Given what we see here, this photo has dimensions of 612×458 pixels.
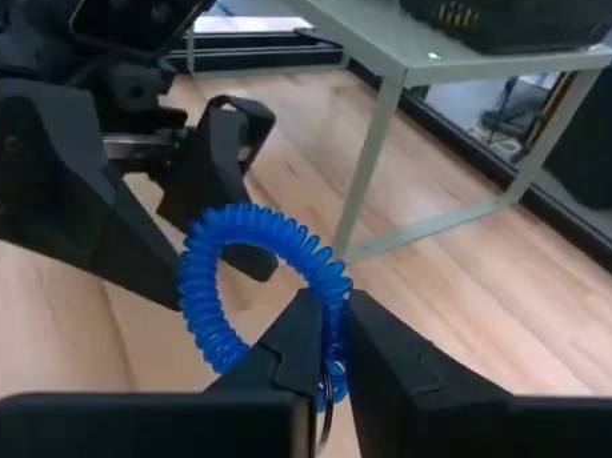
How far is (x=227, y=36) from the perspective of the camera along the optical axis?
1.844 feet

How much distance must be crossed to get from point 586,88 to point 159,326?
1.272 ft

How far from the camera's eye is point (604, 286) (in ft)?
1.217

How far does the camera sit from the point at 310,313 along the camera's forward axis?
89 mm

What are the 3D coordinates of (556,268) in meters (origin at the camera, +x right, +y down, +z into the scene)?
(0.217, 0.034, 0.376)

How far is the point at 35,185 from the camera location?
140 millimetres

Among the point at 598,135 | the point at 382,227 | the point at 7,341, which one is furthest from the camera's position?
the point at 598,135

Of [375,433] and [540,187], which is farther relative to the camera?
[540,187]

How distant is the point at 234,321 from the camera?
27.0cm

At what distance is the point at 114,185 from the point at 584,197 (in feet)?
8.191

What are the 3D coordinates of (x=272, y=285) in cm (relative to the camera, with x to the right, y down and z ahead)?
(-2.3, 3.9, 29.9)

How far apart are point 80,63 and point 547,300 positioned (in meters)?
0.352

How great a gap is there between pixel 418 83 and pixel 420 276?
0.502 feet

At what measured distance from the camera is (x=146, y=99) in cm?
18.3

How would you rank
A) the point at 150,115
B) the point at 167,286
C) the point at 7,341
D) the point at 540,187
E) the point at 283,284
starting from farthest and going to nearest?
the point at 540,187
the point at 283,284
the point at 7,341
the point at 150,115
the point at 167,286

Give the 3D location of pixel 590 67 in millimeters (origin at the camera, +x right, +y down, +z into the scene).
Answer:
(214, -122, 328)

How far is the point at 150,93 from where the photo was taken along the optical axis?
0.604 feet

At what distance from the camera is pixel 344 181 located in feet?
1.341

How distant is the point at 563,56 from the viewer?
300 millimetres

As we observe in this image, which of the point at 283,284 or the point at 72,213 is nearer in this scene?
the point at 72,213

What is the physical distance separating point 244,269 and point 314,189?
0.225m

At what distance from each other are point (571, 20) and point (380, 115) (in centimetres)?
14.4

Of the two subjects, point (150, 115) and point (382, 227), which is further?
point (382, 227)
